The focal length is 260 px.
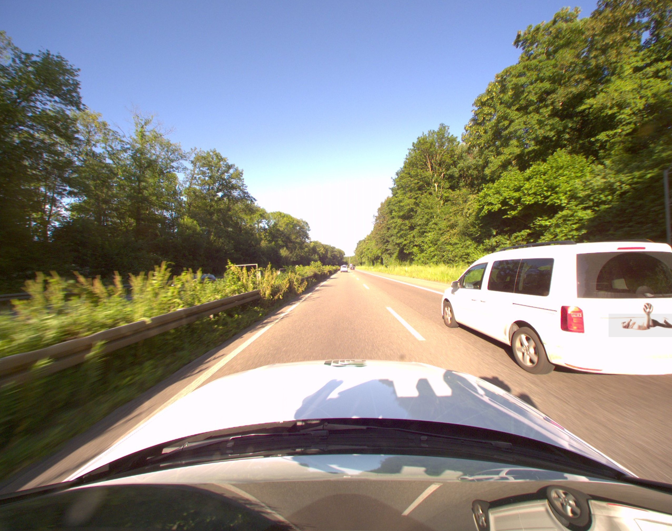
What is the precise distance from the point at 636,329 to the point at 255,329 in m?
6.36

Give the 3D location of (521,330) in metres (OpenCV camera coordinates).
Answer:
(2.68, 0.92, 3.64)

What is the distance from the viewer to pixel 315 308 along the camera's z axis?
377 inches

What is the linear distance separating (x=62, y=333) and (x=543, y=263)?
21.3ft

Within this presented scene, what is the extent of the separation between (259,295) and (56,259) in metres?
20.3

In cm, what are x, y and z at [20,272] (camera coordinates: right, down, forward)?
(-2006, 47, 1670)

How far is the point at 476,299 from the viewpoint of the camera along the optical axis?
4.87 m

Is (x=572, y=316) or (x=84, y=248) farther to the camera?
(x=84, y=248)

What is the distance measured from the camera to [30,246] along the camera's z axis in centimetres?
1718

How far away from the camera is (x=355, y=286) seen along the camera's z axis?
20.0 m

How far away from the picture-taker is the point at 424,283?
2209 centimetres

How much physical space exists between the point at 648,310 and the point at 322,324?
580cm

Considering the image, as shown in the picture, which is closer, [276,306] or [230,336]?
[230,336]

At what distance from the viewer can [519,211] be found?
660 inches

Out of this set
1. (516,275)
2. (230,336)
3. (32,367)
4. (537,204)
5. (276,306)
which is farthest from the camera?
(537,204)

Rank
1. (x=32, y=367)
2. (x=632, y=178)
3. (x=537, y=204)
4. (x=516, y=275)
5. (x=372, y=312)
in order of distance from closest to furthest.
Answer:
(x=32, y=367) < (x=516, y=275) < (x=372, y=312) < (x=632, y=178) < (x=537, y=204)

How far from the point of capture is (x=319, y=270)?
96.1 ft

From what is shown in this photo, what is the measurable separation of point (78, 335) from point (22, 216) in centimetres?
2207

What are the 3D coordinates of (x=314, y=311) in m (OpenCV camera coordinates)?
(-0.74, 1.60, 8.94)

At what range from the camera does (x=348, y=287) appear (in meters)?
18.8

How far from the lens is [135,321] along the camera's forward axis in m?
4.28

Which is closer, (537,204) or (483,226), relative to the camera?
(537,204)

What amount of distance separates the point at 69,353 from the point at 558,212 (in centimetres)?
2219
